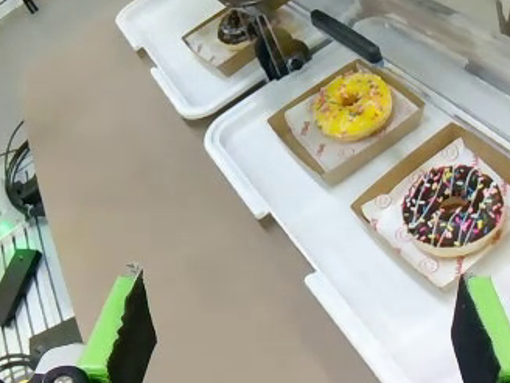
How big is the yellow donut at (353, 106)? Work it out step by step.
True size ≈ 9.2 cm
Edges: (314, 106), (391, 106)
Size in the image = 391 − 314 = 77 px
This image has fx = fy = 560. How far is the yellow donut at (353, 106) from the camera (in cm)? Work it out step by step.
Depth = focal length × true size / size in the image = 560 × 9.2 / 77 = 66.9 cm
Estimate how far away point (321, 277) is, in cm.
50.4
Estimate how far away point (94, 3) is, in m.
3.337
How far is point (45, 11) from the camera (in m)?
3.578
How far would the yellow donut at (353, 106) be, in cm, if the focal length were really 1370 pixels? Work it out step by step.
Depth = focal length × true size / size in the image = 1370 × 9.2 / 77 = 163.7 cm
